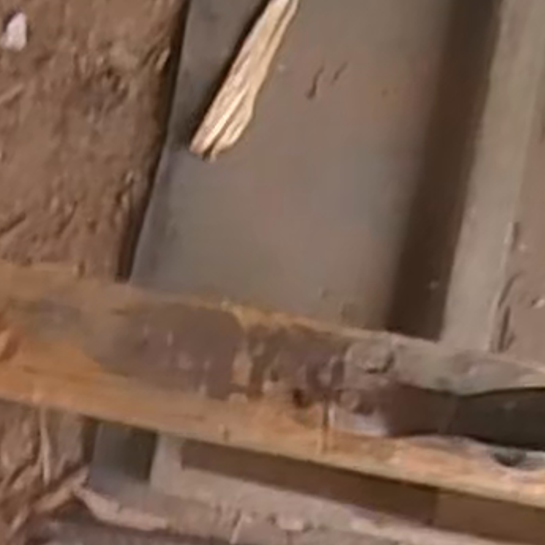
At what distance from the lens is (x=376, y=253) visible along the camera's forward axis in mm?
1273

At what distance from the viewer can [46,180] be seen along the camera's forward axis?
124.0 cm

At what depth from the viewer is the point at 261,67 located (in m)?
1.239

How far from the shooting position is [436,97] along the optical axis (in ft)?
4.219

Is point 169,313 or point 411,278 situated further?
point 411,278

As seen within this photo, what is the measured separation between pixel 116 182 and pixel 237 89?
6.29 inches

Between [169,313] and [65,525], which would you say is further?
[65,525]

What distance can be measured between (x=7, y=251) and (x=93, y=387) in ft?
2.585

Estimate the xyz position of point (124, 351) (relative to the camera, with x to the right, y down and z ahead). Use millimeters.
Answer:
(-59, 31, 470)

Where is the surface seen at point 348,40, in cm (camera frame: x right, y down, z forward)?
(7.9, -24.4, 126.0)

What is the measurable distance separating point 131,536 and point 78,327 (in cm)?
78.5

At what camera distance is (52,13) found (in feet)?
4.090

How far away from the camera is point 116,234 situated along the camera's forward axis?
1.246 m

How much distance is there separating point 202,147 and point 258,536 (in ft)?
1.331

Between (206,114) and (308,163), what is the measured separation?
4.74 inches

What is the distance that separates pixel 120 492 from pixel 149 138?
371mm

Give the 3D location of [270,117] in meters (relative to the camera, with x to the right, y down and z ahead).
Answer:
(-0.002, -0.161, 1.243)

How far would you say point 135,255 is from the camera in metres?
1.228

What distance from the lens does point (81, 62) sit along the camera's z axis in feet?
4.105

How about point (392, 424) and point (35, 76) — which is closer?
point (392, 424)

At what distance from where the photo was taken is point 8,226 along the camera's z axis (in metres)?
1.231
